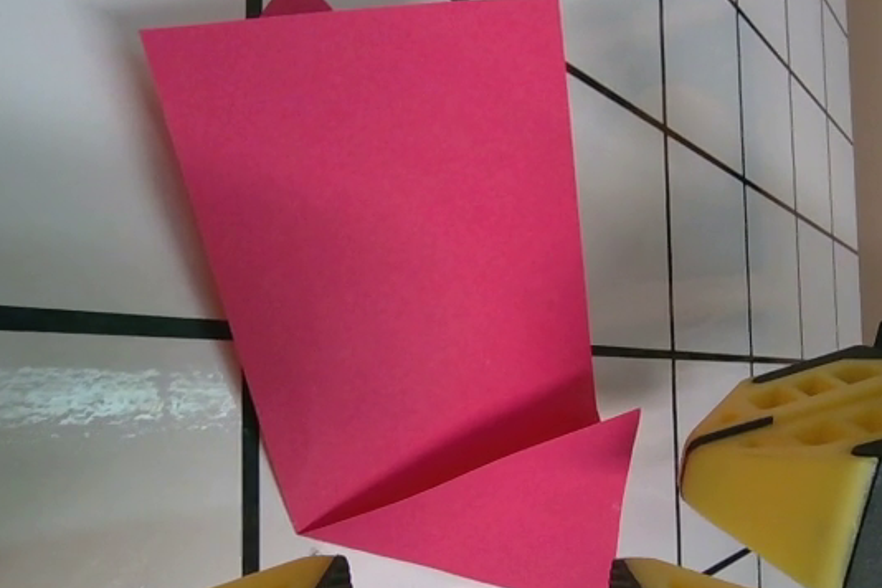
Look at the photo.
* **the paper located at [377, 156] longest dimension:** 134mm
